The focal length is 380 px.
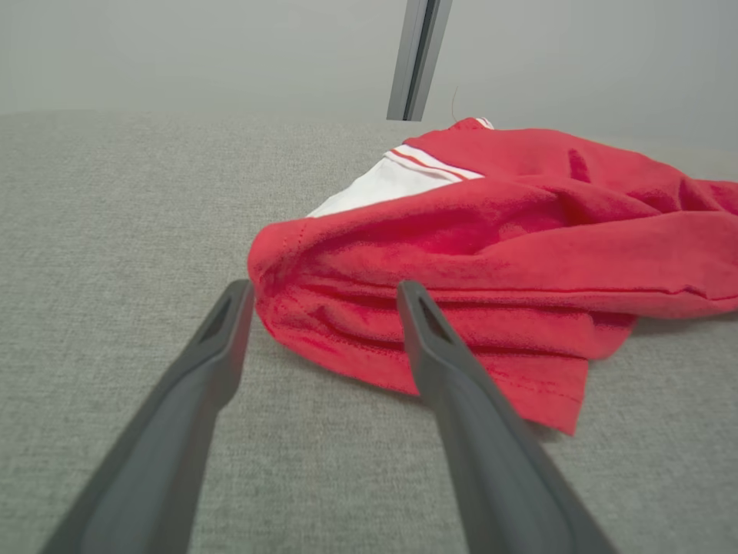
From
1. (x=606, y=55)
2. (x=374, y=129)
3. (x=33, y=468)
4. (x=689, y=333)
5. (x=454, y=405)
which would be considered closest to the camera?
(x=454, y=405)

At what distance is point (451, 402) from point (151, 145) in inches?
11.81

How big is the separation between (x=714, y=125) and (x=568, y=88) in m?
0.311

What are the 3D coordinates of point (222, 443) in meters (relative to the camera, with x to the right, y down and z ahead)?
(-0.050, 0.057, 0.127)

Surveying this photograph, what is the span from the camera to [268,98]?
607 millimetres

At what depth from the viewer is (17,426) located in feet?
0.392

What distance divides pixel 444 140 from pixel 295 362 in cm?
18.5

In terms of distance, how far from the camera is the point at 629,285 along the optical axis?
0.556 feet

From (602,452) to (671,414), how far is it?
41mm

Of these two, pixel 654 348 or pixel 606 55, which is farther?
pixel 606 55

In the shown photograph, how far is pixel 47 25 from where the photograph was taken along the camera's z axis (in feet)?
1.604

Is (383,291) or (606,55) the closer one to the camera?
(383,291)

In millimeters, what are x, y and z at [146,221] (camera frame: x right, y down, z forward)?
(-124, -31, 200)

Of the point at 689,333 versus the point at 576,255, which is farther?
the point at 689,333

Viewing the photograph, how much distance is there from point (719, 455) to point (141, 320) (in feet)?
0.783

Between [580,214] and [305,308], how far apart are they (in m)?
0.139

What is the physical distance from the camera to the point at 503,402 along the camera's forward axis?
0.232ft

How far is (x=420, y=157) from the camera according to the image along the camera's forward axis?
0.245 m

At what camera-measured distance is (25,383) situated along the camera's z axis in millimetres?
129

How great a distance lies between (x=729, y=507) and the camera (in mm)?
139

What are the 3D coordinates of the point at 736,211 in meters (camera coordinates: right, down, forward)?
(0.223, -0.039, 0.236)

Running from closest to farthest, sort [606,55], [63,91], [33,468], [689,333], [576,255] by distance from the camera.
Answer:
[33,468]
[576,255]
[689,333]
[63,91]
[606,55]

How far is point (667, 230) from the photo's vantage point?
0.186m
